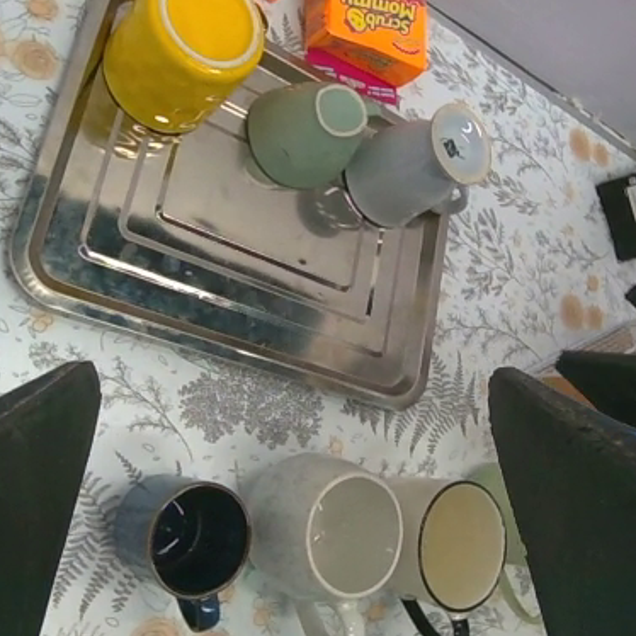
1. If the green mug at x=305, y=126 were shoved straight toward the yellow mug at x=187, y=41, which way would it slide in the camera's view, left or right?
left
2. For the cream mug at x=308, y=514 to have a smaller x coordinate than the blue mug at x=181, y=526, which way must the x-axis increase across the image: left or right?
left
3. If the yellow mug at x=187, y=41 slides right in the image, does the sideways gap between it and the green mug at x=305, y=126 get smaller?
yes
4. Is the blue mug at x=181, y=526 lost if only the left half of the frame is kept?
no
